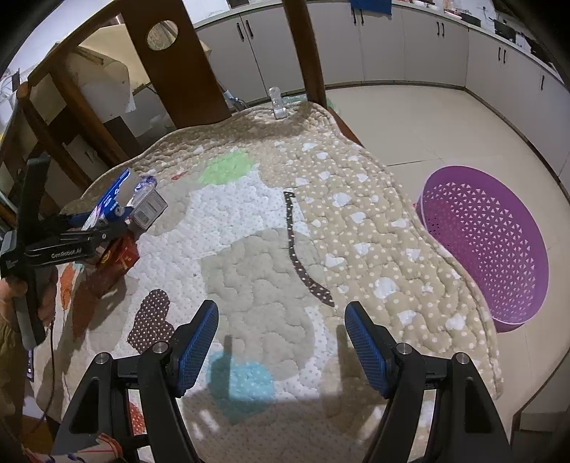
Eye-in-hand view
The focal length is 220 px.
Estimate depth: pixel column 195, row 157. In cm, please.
31.7 cm, roughly.
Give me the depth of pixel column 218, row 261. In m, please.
It's roughly 0.197 m from the lens.
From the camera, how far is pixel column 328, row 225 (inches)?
7.4 in, roughly.
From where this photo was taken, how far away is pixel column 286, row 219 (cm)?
Its depth is about 20.2 cm.
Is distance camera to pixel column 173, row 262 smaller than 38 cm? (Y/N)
Y.
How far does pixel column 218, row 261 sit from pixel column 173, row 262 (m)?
0.057 m or so.
